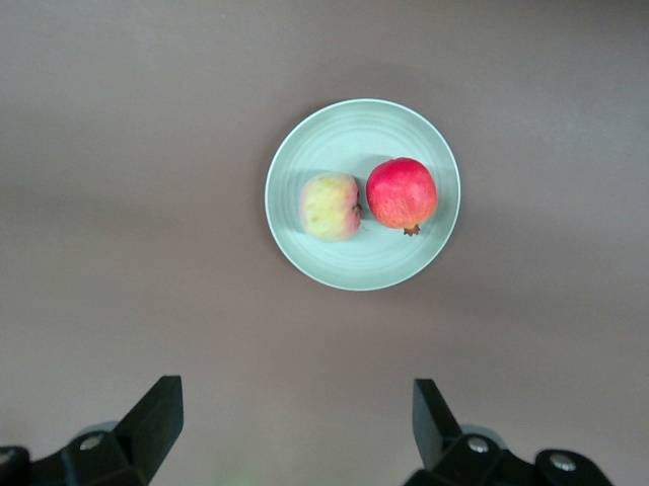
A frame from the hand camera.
fingertip-to-pale green plate @ 352,136 lateral offset (mm; use signs: + is right) = 43
left or right from the fingertips to the fruit @ 402,191 = right
end effector to the fruit @ 402,191 axial (mm) = 247
tool tip to the pale green plate @ 352,136 along axis (mm) = 306
Gripper-view vertical move to the fruit @ 402,191 = up
